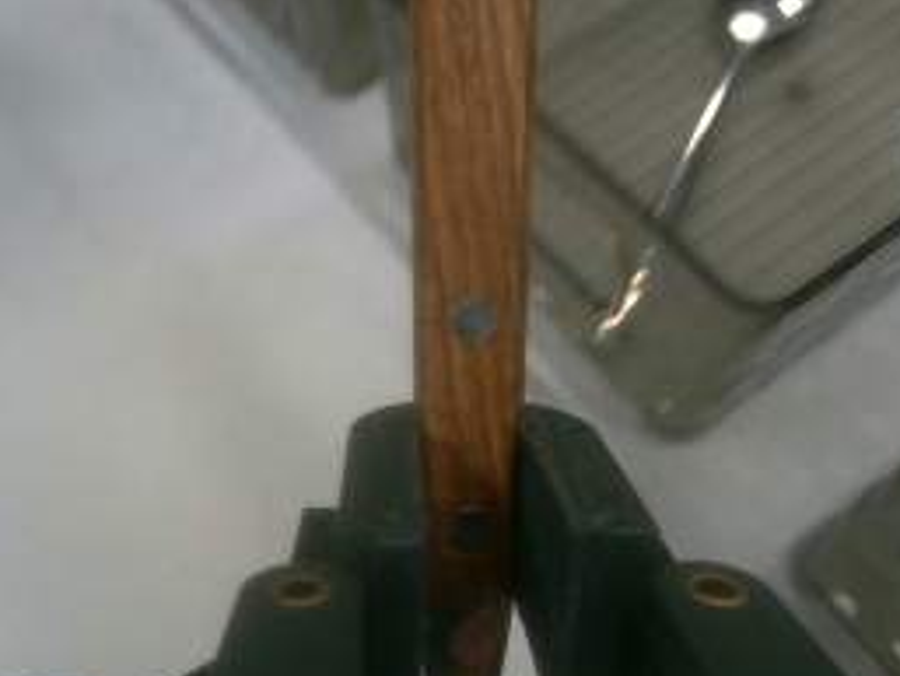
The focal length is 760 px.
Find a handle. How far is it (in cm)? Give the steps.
Location: (471, 257)
Edges: (421, 413), (520, 413)
Apparent span = 520 - 421 = 99 px
True span ≈ 1.1 cm
Distance = focal length · true span / apparent span = 760 · 1.1 / 99 = 8.4 cm
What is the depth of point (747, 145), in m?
0.27
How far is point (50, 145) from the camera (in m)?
0.30
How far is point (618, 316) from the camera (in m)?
0.20
